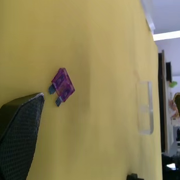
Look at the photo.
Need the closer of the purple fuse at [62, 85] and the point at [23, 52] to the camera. The point at [23, 52] is closer.
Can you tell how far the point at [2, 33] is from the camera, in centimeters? Close to 8.4 centimeters.
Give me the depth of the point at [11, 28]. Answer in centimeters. I'd say 8.9 centimeters.
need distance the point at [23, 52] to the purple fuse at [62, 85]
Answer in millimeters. Around 34 millimeters.
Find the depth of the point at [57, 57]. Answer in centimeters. Roughly 12.0 centimeters.
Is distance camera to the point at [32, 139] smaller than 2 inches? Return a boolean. False
